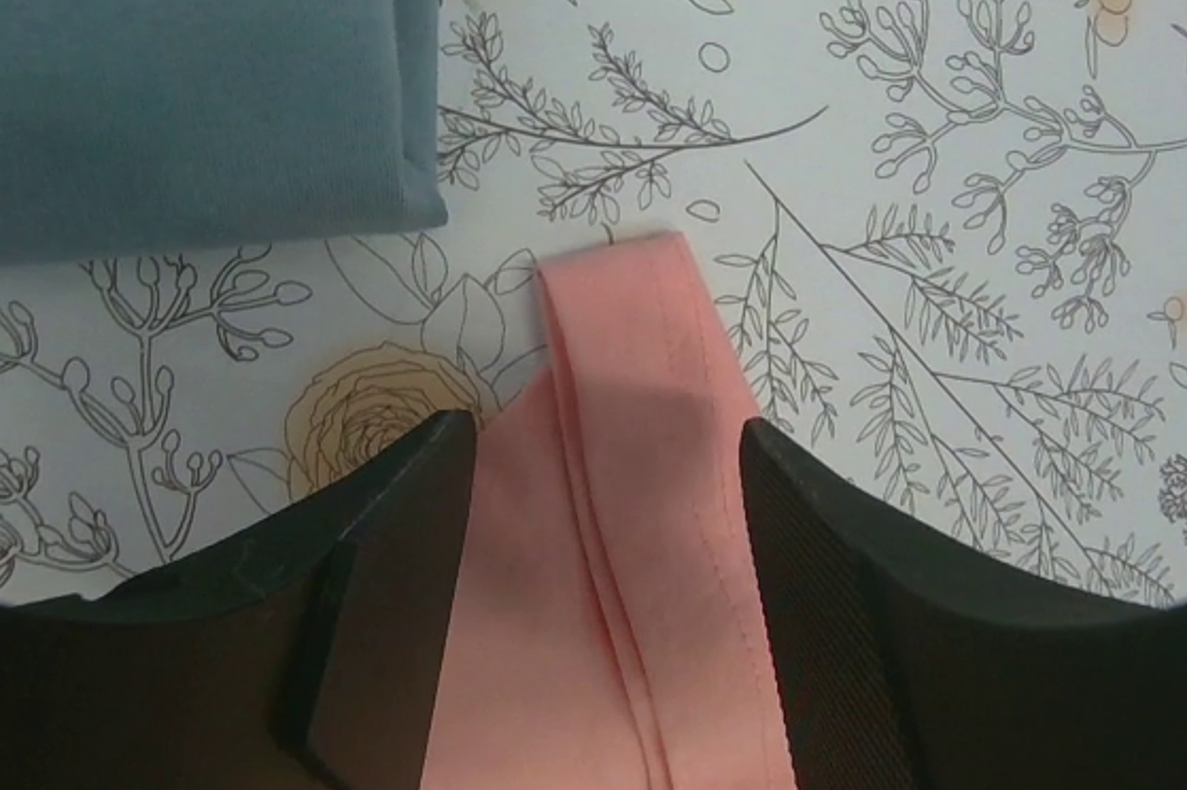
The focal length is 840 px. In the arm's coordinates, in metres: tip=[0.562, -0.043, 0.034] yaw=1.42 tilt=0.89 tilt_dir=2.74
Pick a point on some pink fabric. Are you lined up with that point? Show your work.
Pink fabric: pixel (608, 706)
Spot straight below the gripper: (583, 425)
Offset right in the image ≈ 0.007 m
Offset up in the image ≈ -0.059 m
Image right, in the arm's axes = (cos(yaw), sin(yaw)) = (cos(1.42), sin(1.42)) = (0.150, 0.989)
Image up, in the arm's axes = (-sin(yaw), cos(yaw)) = (-0.989, 0.150)
Move = offset right × image right + offset up × image up = 0.007 × (0.150, 0.989) + (-0.059) × (-0.989, 0.150) = (0.059, -0.002) m
Goal = tip + move = (0.562, -0.043) + (0.059, -0.002) = (0.621, -0.045) m
Distance to move = √(0.059² + (-0.002)²) = 0.059 m
Lined up (within 0.02 m)? 0.059 ≥ 0.02, so no
